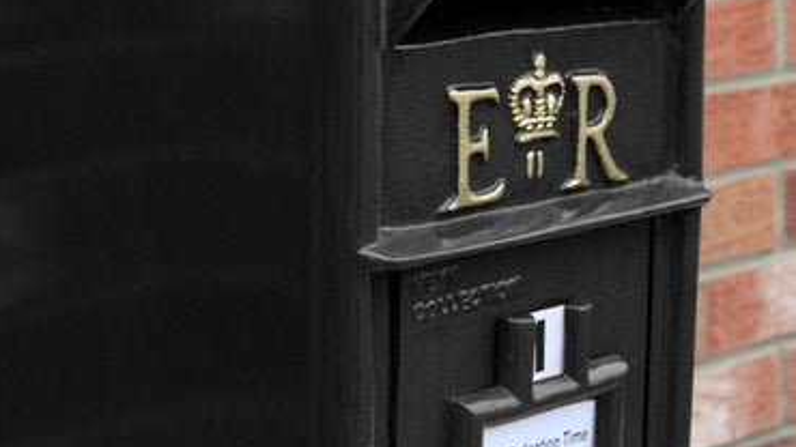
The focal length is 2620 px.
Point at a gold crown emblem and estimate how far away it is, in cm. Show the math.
Position in the image: (536, 102)
Opposite edges: (528, 142), (543, 54)
Apparent size = sqrt((543 - 528)**2 + (142 - 54)**2) = 89 px
Physical size ~ 5.2 cm
Distance from the camera = focal length * physical size / apparent size = 2620 * 5.2 / 89 = 153.1 cm
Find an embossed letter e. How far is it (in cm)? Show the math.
Position in the image: (472, 147)
Opposite edges: (472, 89), (472, 205)
Apparent size = 205 - 89 = 116 px
Physical size ~ 6.5 cm
Distance from the camera = focal length * physical size / apparent size = 2620 * 6.5 / 116 = 146.8 cm
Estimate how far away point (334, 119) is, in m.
1.42
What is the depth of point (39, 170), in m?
1.62
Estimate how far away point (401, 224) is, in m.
1.45
